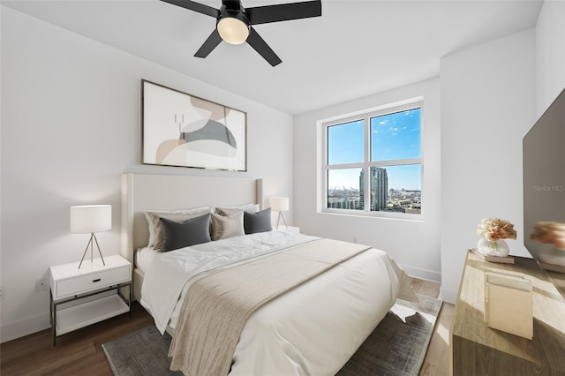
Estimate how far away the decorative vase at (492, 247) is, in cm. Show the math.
Endpoints: (476, 246), (509, 249)
True size: about 23.8 cm
Apparent size = sqrt((509 - 476)^2 + (249 - 246)^2) = 33 px
Focal length: about 240 px
Depth = focal length * true size / apparent size = 240 * 23.8 / 33 = 173.1 cm
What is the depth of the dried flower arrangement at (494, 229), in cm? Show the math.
Endpoints: (477, 232), (517, 232)
True size: about 29.0 cm
Apparent size = 517 - 477 = 40 px
Depth = focal length * true size / apparent size = 240 * 29.0 / 40 = 174.0 cm
